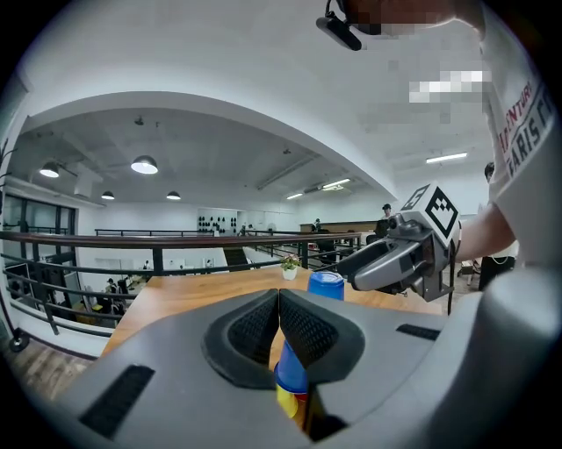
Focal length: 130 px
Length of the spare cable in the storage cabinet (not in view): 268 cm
**Question:** Can you measure pixel (288, 145) to pixel (163, 207) in m? Number only.
**Answer:** 5.15

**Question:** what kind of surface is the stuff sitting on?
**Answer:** It's sitting on a light brown wooden tabletop.

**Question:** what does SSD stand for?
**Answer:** Solid-state drive

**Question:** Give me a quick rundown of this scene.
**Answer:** A gripper's dark jaws are in the foreground, facing a wooden tabletop with a small potted plant and blue objects on it. A person on the right is holding a second gripper with a black-and-white square marker. Behind the table there's a railing and a large, bright white indoor space with hanging lamps.

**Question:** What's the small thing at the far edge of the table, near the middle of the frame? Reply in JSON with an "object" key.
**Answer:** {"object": "small potted plant"}

**Question:** Report the depth difference of pixel (163, 207) with respect to pixel (288, 145). (Unit: m) Number only.
**Answer:** 1.02

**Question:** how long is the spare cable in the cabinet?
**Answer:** The spare cable is 268 cm long.

**Question:** From the camera's point of view, which is nearer: pixel (243, 152) or the plant located at (289, 265)?
**Answer:** plant located at (289, 265)

